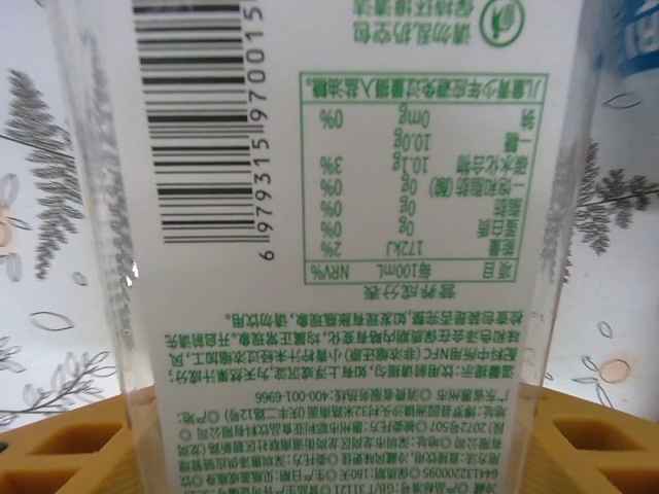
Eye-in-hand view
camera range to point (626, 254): 10.5 centimetres
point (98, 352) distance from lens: 10.9 centimetres
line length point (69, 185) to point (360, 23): 8.4 centimetres
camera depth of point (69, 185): 9.7 centimetres
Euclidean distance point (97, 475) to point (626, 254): 12.5 centimetres
